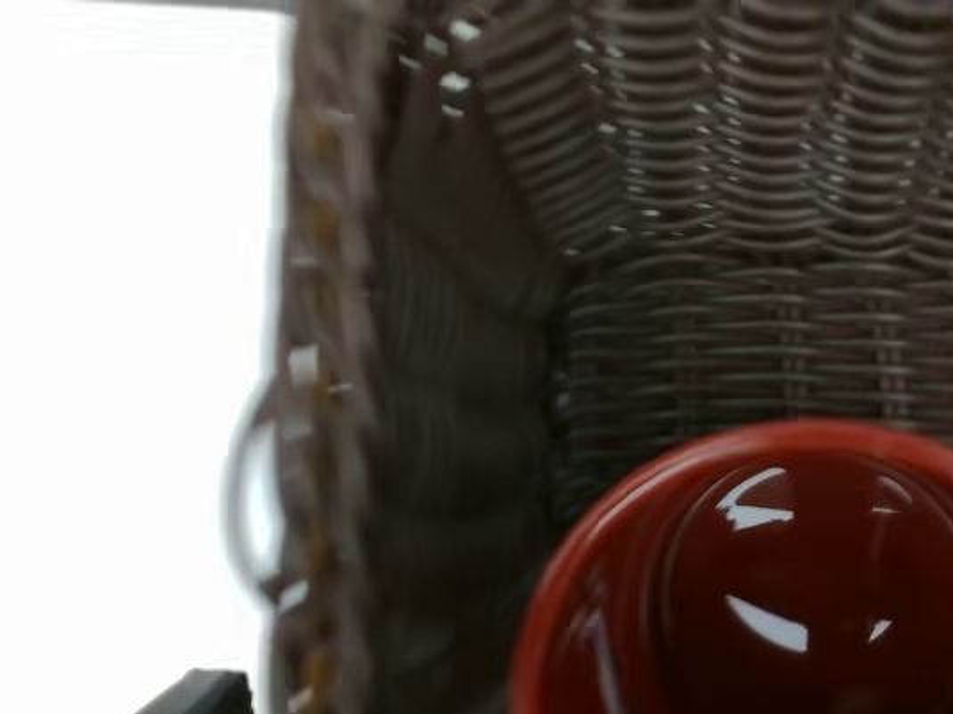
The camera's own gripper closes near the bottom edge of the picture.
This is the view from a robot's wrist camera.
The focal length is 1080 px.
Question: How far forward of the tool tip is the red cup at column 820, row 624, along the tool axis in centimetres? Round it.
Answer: 8

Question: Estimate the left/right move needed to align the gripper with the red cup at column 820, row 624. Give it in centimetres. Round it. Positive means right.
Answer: 5

